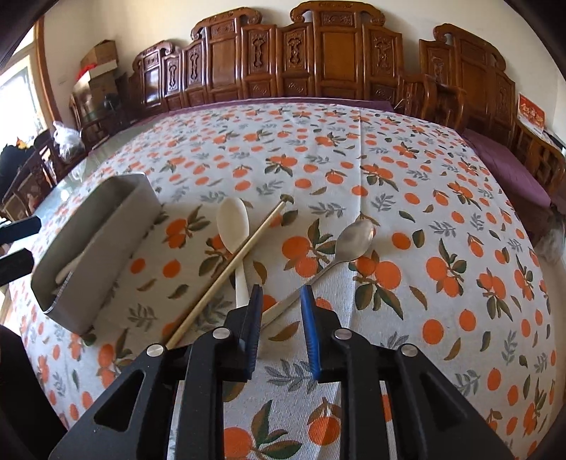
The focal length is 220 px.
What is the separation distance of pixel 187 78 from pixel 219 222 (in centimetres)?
157.0

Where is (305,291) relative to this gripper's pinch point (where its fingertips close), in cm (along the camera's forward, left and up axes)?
(-1.2, -1.2, 0.8)

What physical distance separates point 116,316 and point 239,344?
17.3 centimetres

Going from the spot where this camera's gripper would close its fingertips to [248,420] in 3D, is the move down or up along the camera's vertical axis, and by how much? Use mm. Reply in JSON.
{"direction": "down", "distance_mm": 84}

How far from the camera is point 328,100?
3.043 feet

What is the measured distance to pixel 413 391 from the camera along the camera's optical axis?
1.81 inches

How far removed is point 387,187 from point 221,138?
325mm

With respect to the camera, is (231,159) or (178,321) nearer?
(178,321)

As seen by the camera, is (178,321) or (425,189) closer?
(178,321)

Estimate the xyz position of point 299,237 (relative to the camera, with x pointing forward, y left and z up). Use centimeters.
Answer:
(20.7, -1.7, 0.1)

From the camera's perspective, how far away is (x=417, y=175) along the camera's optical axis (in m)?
0.266

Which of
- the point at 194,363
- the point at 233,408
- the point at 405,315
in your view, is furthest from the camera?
the point at 405,315

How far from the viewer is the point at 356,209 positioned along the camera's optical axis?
0.226 metres

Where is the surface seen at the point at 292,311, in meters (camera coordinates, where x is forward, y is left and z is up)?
(0.159, -0.008, -0.055)

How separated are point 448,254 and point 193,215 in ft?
0.942

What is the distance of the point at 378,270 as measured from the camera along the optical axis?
0.175m

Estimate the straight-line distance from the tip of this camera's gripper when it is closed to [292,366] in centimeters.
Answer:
5.1

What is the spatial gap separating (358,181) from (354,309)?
17.1cm

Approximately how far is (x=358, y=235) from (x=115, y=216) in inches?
9.59

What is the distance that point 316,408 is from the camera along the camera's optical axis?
0.359 feet

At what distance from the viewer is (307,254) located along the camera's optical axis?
194 mm

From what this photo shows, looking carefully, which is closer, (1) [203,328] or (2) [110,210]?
(1) [203,328]

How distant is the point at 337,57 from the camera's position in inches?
33.17

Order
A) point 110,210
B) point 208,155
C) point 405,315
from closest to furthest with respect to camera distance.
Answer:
1. point 405,315
2. point 110,210
3. point 208,155

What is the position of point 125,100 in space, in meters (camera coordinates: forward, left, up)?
(1.279, 1.407, 1.248)

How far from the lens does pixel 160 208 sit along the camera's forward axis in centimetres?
25.4

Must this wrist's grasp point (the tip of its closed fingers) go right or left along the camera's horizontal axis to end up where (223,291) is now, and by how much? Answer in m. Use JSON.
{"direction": "left", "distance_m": 0.050}
